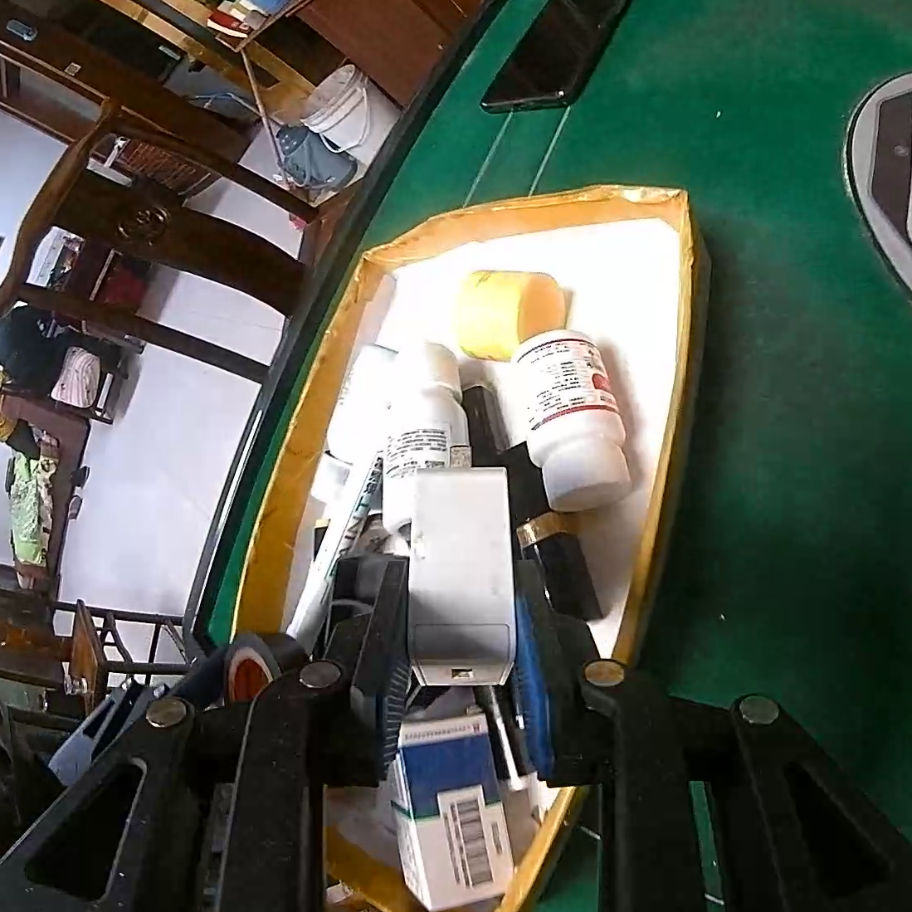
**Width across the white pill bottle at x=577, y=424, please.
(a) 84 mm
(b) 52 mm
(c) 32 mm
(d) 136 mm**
c

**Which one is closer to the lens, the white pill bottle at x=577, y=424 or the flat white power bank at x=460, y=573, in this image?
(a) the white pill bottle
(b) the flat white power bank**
b

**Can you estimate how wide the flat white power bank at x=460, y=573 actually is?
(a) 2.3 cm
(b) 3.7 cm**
a

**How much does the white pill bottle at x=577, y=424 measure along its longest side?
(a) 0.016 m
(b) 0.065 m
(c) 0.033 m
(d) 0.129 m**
b

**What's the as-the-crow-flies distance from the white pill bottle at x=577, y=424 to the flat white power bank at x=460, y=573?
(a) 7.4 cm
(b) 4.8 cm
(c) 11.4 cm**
a

